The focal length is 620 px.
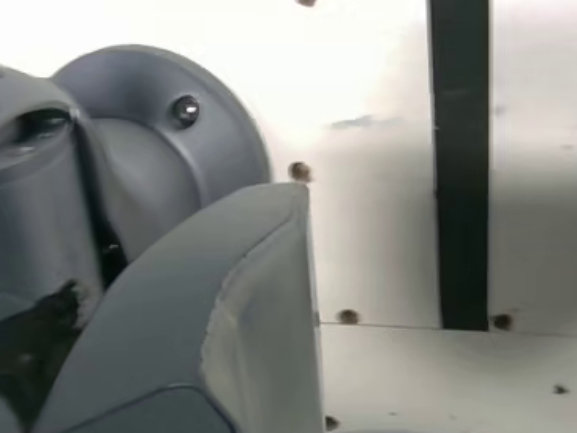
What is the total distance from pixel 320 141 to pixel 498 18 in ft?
0.249

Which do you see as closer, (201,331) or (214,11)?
(201,331)

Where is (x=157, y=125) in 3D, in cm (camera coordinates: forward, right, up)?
(22.9, -4.8, 3.3)

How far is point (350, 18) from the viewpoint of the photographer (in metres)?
0.215

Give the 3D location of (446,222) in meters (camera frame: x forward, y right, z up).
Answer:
(0.239, 0.062, -0.002)

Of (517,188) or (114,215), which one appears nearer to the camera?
(114,215)

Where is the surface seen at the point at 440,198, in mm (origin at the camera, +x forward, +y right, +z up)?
(235, 58, 7)

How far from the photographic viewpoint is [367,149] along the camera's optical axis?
0.234 m

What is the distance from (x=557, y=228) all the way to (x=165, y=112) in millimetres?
151

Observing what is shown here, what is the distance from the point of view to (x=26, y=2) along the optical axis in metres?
0.245

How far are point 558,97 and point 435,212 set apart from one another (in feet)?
0.197

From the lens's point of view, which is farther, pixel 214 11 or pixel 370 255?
pixel 370 255

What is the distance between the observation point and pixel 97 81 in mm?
231

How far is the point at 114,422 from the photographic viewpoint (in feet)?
0.233

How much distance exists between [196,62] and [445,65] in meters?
0.092

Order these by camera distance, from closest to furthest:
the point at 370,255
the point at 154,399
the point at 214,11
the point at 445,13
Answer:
the point at 154,399, the point at 445,13, the point at 214,11, the point at 370,255

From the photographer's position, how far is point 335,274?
0.263 m

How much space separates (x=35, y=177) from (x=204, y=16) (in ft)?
0.349

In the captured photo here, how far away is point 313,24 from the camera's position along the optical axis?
21.9 cm

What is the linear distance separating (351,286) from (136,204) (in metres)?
0.106

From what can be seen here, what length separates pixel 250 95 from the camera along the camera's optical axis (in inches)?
9.34

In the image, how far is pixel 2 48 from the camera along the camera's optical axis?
0.257 metres

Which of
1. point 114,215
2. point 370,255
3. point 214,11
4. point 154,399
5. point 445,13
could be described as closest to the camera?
point 154,399
